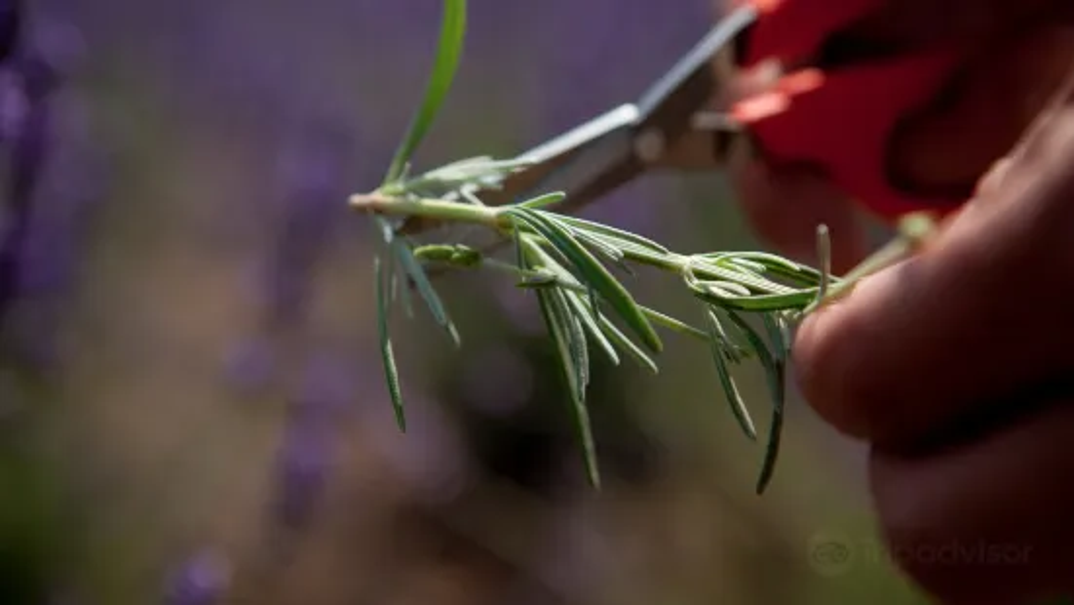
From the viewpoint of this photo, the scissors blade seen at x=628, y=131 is 25.4 cm away.
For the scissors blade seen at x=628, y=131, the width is 0.9 cm.
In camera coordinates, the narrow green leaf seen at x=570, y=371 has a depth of 18.5 cm.
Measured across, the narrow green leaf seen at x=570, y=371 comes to 0.3 cm.
